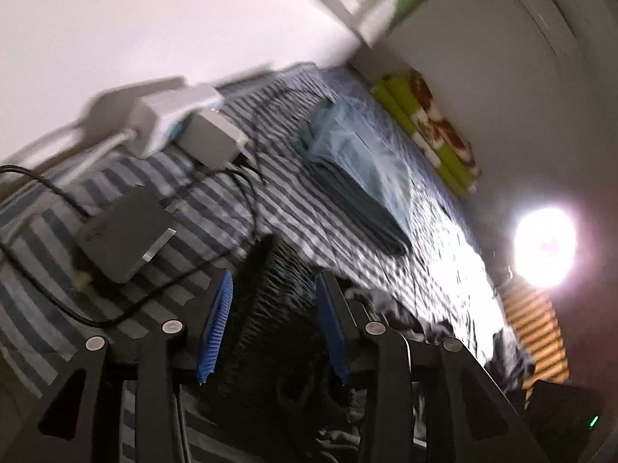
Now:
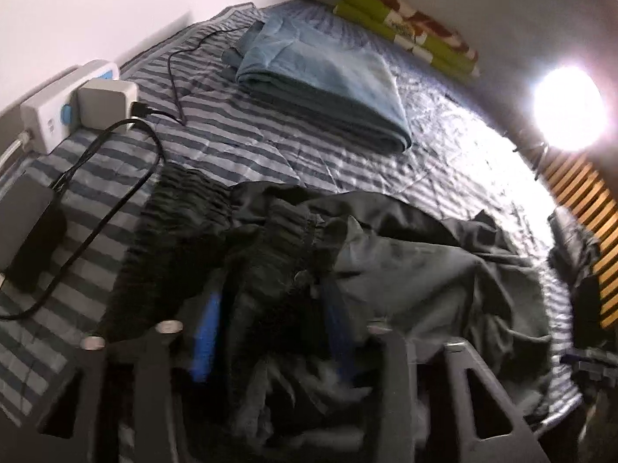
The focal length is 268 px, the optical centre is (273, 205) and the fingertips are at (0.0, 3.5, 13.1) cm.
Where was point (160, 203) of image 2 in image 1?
[277, 269]
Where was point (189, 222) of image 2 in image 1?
[295, 289]
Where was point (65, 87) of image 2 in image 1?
[183, 104]
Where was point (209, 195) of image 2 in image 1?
[301, 269]
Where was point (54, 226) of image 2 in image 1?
[159, 248]
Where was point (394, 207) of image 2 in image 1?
[393, 304]
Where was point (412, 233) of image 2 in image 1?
[401, 325]
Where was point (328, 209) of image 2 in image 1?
[364, 299]
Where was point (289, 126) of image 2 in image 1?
[333, 214]
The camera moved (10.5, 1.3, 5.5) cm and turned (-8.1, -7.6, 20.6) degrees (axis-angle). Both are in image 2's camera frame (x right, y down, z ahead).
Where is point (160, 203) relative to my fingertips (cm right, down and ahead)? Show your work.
Same point in image 1: (277, 269)
Lens distortion: small
With the camera's turn undone = (277, 269) rotated by (8.1, 7.6, -20.6) degrees = (327, 220)
Disparity in x = 327 − 160 = 167 px
Pixels from centre = 327 − 273 = 54 px
Depth = (focal length × move right − pixels from centre × move ahead) ÷ disparity = (268 × 10.5 − 54 × 5.5) ÷ 167 = (2814 − 297) ÷ 167 = 2517 ÷ 167 = 15.1 cm
Right of the camera ≈ -6.7 cm
Down from the camera ≈ -0.1 cm
From the fingertips = (right, down, depth) − fingertips = (-6.7, -0.1, 15.1) − (0.0, 3.5, 13.1) = (-6.7, -3.6, 2.0) cm
Between the fingers? no
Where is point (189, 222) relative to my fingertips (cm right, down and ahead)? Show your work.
Same point in image 1: (295, 289)
Lens distortion: small
With the camera's turn undone = (295, 289) rotated by (8.1, 7.6, -20.6) degrees = (351, 232)
Disparity in x = 351 − 189 = 162 px
Pixels from centre = 351 − 273 = 78 px
Depth = (focal length × move right − pixels from centre × move ahead) ÷ disparity = (268 × 10.5 − 78 × 5.5) ÷ 162 = (2814 − 429) ÷ 162 = 2385 ÷ 162 = 14.7 cm
Right of the camera ≈ -4.8 cm
Down from the camera ≈ 1.0 cm
From the fingertips = (right, down, depth) − fingertips = (-4.8, 1.0, 14.7) − (0.0, 3.5, 13.1) = (-4.8, -2.5, 1.6) cm
Between the fingers? no
